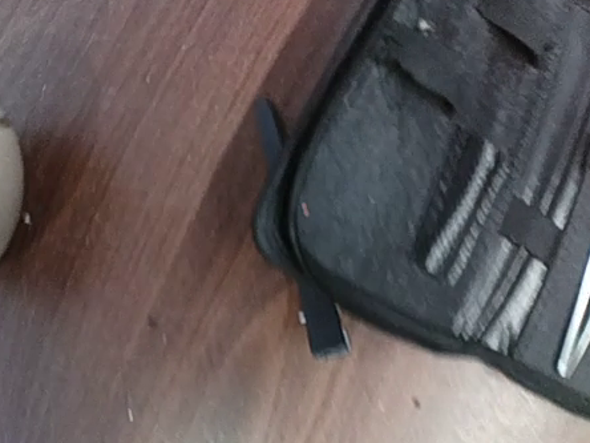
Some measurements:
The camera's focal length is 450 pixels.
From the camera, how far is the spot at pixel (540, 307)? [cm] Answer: 16.8 centimetres
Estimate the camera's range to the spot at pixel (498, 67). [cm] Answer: 16.3 centimetres
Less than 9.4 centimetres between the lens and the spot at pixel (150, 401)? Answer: no
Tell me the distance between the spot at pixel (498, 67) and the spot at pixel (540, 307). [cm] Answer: 10.2 centimetres
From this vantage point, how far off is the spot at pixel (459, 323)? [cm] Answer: 16.8 centimetres
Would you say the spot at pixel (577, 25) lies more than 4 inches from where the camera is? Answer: yes
